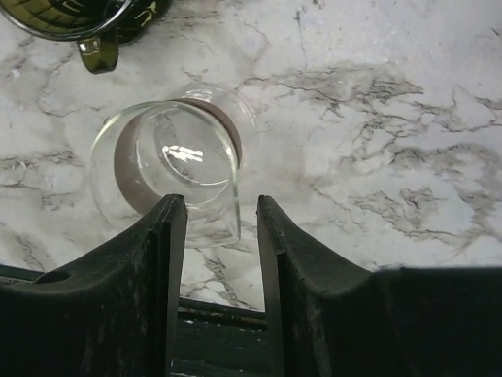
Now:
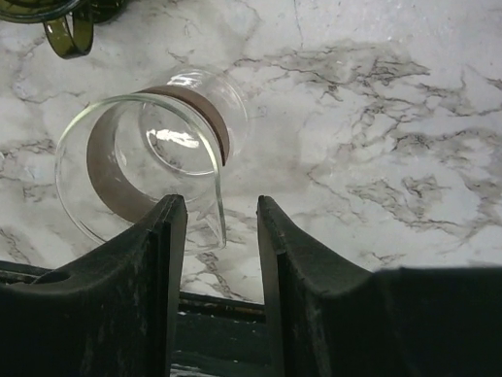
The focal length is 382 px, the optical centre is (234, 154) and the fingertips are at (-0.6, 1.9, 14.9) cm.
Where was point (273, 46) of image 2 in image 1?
[280, 66]
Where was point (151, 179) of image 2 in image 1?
[165, 188]
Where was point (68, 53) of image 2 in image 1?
[97, 69]
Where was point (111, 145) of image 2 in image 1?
[133, 150]
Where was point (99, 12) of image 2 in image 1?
[120, 34]
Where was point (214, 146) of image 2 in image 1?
[231, 148]
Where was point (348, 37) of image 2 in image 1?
[348, 59]
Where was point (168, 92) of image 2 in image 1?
[188, 101]
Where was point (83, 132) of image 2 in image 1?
[113, 136]
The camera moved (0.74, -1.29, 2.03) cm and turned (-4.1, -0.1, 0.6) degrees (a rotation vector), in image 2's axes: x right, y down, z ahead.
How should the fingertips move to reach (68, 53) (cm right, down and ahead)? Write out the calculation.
In image 1: (97, 69)
Lens distortion: small
Without the rotation = (97, 69) rotated by (4.1, 0.1, -0.6) degrees = (94, 41)
Shift in x = 94 - 68 = 26 px
Pixels from centre = 94 - 234 = -140 px
Depth = (focal length * move right - pixels from centre * move ahead) / shift = (382 * 0.74 - (-140) * 2.03) / 26 = (282.68 - (-284.2)) / 26 = 566.88 / 26 = 21.8 cm
Right of the camera = (x - centre x) * depth / focal length = (68 - 234) * 21.8 / 382 = -9.5 cm
Down from the camera = (y - centre y) * depth / focal length = (53 - 154) * 21.8 / 382 = -5.8 cm
From the fingertips = (right, down, depth) - fingertips = (-9.5, -5.8, 21.8) - (-0.6, 1.9, 14.9) = (-8.9, -7.7, 6.9) cm
Is that point where the fingertips would close? no
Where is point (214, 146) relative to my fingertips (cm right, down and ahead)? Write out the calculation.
In image 1: (231, 148)
Lens distortion: small
Without the rotation = (231, 148) rotated by (4.1, 0.1, -0.6) degrees = (231, 121)
Shift in y = 121 - 146 = -25 px
Pixels from centre = 121 - 154 = -33 px
Depth = (focal length * move down - pixels from centre * move ahead) / shift = (382 * (-1.29) - (-33) * 2.03) / (-25) = (-492.78 - (-66.99)) / (-25) = -425.79 / (-25) = 17.0 cm
Right of the camera = (x - centre x) * depth / focal length = (214 - 234) * 17.0 / 382 = -0.9 cm
Down from the camera = (y - centre y) * depth / focal length = (146 - 154) * 17.0 / 382 = -0.4 cm
From the fingertips = (right, down, depth) - fingertips = (-0.9, -0.4, 17.0) - (-0.6, 1.9, 14.9) = (-0.3, -2.3, 2.1) cm
Is that point where the fingertips would close? no
